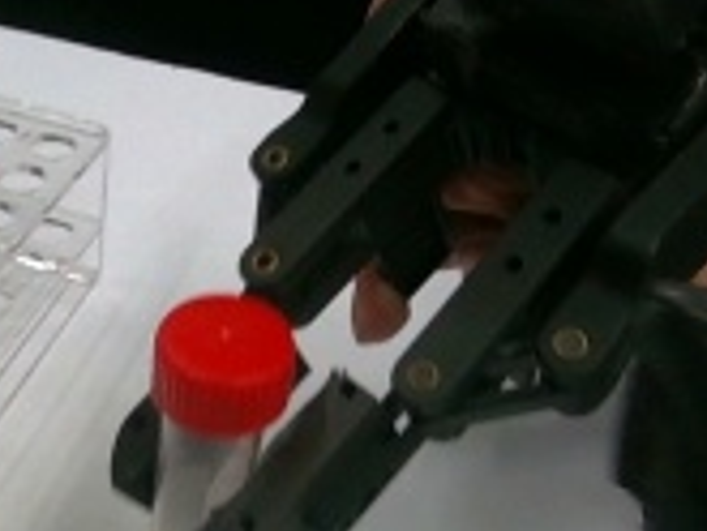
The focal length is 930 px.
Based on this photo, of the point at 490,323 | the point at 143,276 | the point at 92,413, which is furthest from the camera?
the point at 143,276

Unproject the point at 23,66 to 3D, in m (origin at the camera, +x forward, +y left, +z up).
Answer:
(0.506, 0.187, 0.114)

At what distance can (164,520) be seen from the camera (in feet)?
0.508

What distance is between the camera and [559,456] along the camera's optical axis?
353 mm

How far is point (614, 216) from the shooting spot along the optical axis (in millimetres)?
165

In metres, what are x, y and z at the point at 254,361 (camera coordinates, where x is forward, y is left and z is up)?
(0.133, 0.014, -0.014)

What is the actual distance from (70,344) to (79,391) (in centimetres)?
2.5

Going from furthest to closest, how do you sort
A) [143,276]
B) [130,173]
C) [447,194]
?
[130,173] > [143,276] > [447,194]

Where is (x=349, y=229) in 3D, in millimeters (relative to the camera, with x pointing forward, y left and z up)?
(183, 2, 7)

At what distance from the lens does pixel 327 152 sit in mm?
189

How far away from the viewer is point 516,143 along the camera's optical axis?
0.186 metres

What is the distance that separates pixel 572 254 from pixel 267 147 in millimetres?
62

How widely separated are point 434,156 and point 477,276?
39mm

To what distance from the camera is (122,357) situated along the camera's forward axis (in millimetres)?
343

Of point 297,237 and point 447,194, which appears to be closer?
point 297,237

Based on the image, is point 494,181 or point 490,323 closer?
point 490,323

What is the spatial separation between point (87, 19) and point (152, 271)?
2.685 ft

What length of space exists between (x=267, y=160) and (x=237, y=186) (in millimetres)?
268

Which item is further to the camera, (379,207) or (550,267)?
(379,207)

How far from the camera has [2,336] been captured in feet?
1.086

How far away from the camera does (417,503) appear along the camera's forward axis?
1.052 ft

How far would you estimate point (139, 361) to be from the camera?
1.129ft

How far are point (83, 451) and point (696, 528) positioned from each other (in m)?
0.255
